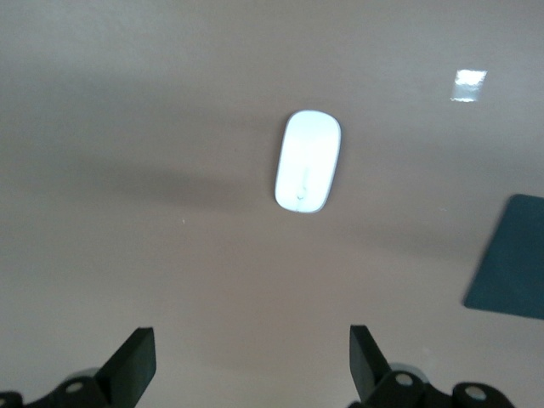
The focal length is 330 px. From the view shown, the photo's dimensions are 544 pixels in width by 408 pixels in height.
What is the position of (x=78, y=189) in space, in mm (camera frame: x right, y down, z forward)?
(-232, -22, 388)

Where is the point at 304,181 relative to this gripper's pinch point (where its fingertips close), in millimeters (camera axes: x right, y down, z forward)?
(44, -92, 206)

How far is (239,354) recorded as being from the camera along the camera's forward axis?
47.5 cm

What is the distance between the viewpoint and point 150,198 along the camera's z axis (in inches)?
15.34

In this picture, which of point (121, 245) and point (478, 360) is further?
point (478, 360)

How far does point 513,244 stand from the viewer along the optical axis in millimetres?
402

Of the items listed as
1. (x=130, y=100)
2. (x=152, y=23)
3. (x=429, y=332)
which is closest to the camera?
(x=152, y=23)

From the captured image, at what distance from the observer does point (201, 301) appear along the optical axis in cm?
44.2

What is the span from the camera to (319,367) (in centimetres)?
48.1

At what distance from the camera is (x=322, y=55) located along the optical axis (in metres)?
0.329

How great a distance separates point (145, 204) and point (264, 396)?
345 mm

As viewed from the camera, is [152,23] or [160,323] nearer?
[152,23]

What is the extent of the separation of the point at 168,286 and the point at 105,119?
0.220m

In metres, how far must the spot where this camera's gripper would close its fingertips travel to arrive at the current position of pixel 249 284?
0.270

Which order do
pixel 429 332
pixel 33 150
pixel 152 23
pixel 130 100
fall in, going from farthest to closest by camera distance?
pixel 429 332 > pixel 33 150 > pixel 130 100 > pixel 152 23

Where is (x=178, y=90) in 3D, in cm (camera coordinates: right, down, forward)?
(-10.0, -12.3, 34.4)

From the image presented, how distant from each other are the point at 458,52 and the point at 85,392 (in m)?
0.391

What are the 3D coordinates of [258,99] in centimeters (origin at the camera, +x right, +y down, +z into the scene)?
(-1.7, -11.4, 34.6)

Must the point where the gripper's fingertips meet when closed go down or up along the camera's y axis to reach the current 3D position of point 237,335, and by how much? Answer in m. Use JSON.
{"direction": "down", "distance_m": 0.117}

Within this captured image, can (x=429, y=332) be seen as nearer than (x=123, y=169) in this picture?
No

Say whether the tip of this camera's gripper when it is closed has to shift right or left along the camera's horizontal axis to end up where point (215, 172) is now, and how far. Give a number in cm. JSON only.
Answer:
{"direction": "left", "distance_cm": 5.7}

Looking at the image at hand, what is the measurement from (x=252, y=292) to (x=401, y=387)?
348mm

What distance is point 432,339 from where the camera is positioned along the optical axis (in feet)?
1.504

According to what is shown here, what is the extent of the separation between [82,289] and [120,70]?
0.290 m

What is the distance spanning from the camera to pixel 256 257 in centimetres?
41.6

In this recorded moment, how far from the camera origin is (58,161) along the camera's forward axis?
37.6cm

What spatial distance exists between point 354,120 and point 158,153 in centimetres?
21.9
